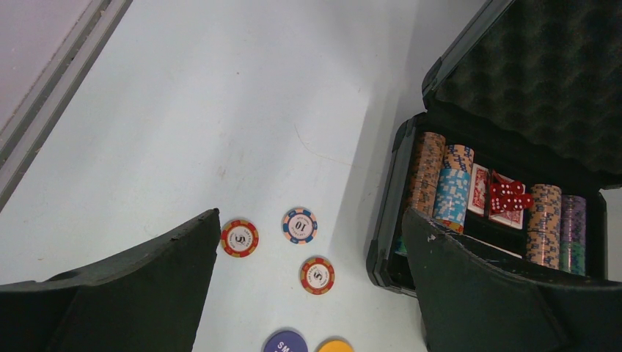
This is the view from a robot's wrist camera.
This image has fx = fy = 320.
**The case at (513, 88) or the spot at pixel (140, 281): which one is farther away from the camera? Format: JSON**
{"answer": "case at (513, 88)"}

**Does the spot at pixel (243, 130) appear closer to the camera than the spot at pixel (421, 298) in this picture? Format: JSON**
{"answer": false}

**Does the spot at pixel (235, 33) sit beyond the 30 cm mark from the camera? Format: JSON**
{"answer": true}

**Judge whether the spot at pixel (185, 77) lies more than 70 cm away from the camera. Format: JSON**
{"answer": false}

